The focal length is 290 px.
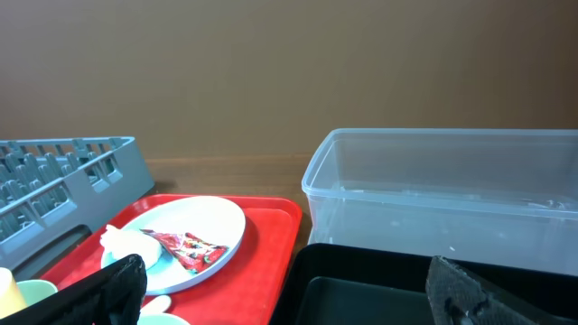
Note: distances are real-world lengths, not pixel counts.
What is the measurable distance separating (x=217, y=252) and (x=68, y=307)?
1.011ft

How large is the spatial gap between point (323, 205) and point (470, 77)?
41.8 cm

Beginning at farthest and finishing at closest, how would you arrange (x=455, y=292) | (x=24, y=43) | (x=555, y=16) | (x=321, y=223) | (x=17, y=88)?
(x=17, y=88)
(x=24, y=43)
(x=555, y=16)
(x=321, y=223)
(x=455, y=292)

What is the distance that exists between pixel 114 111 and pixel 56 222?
1.204 feet

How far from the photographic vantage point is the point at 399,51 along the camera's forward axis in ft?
1.71

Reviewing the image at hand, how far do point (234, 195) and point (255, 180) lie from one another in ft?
0.27

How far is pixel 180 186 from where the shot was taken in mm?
563

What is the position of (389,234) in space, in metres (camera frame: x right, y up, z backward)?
(0.101, -0.071, -0.284)

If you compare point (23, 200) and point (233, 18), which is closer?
point (23, 200)

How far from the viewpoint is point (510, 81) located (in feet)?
1.66

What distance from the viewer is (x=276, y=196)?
453 mm

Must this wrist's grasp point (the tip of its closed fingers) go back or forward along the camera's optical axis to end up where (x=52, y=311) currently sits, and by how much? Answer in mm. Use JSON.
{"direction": "back", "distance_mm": 36}

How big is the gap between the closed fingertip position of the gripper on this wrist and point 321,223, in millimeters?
221

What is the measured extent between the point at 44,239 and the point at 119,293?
0.41m

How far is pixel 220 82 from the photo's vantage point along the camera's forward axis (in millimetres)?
609

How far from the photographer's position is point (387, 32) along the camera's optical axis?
513mm

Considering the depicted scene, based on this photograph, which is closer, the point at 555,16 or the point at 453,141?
the point at 453,141

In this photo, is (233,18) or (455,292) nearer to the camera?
(455,292)

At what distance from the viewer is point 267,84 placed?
593 mm

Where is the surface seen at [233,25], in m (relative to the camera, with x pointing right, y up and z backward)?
(-0.100, 0.259, -0.556)

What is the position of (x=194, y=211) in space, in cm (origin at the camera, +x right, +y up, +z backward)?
(-14.2, -7.8, -45.3)

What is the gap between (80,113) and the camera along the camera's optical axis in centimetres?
70.9

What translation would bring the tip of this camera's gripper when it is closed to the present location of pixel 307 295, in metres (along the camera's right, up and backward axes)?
(0.022, -0.101, -0.202)

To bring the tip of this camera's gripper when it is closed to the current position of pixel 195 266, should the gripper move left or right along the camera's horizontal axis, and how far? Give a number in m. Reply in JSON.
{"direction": "left", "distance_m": 0.106}

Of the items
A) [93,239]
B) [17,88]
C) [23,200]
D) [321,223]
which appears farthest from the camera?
[17,88]

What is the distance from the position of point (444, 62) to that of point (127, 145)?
58.3cm

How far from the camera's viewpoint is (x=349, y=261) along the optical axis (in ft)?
0.95
